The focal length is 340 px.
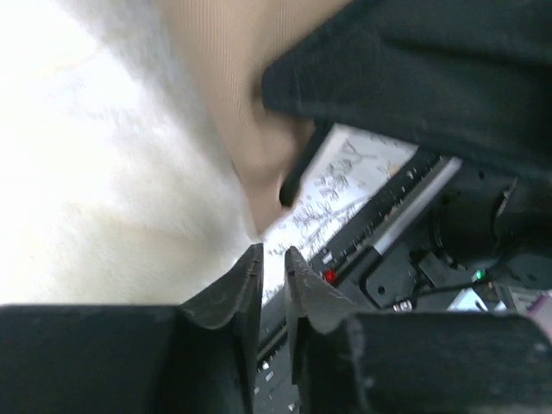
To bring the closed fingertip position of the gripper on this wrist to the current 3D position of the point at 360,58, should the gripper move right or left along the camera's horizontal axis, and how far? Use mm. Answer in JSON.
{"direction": "right", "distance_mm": 22}

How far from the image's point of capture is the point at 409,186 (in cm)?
29.6

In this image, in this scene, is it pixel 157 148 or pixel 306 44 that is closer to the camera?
pixel 306 44

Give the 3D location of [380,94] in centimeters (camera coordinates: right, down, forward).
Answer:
(2.5, -2.8, 8.1)

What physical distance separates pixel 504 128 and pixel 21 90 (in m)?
0.186

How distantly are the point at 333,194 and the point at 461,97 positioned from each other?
0.650 ft

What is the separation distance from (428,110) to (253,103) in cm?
4.8

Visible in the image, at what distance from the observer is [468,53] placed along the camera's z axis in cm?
7.1

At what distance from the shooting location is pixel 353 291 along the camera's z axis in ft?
0.873

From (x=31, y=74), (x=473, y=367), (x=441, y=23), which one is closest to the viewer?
(x=473, y=367)

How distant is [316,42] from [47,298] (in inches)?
4.95

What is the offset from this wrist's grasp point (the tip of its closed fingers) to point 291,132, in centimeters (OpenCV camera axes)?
(0.7, -4.4, -4.1)

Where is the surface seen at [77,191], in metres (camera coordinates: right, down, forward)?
(-0.079, -0.008, 0.132)

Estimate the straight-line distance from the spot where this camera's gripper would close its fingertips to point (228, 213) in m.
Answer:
0.029

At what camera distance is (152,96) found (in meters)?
0.149

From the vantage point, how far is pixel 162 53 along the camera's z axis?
15.6 centimetres

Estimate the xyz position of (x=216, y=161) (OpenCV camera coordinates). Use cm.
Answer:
(-2.8, -2.2, 15.2)

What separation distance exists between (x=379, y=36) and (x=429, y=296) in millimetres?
248

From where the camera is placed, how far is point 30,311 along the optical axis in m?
0.034

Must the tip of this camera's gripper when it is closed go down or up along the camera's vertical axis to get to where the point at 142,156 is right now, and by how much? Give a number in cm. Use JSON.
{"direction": "up", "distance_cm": 4.2}

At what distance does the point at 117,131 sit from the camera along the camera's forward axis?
0.141 metres

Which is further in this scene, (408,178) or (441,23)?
(408,178)

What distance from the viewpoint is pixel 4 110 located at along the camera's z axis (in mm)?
148

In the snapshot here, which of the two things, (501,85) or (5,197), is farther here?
(5,197)

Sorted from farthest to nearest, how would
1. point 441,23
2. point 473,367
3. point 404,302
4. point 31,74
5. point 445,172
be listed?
1. point 445,172
2. point 404,302
3. point 31,74
4. point 441,23
5. point 473,367

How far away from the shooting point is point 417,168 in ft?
0.978

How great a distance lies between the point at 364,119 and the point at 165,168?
3.56 inches
